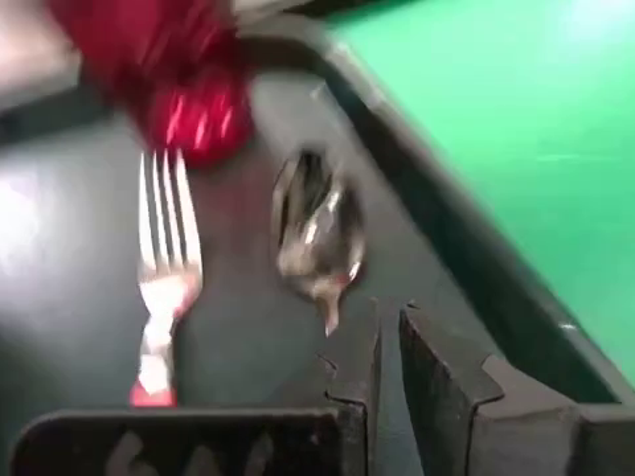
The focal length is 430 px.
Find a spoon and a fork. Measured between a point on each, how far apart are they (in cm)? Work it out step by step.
Spoon: at (318, 224), depth ≈ 19.8 cm
Fork: at (171, 263), depth ≈ 20.1 cm
Difference in the image plane ≈ 7.2 cm
Depth difference = 20.1 − 19.8 = 0.3 cm
Straight-line distance = √(difference in the image plane² + depth difference²) = √(7.2² + 0.3²) = 7.2 cm
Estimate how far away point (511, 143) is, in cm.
23.6
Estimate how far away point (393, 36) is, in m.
0.295
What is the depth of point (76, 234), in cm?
21.2
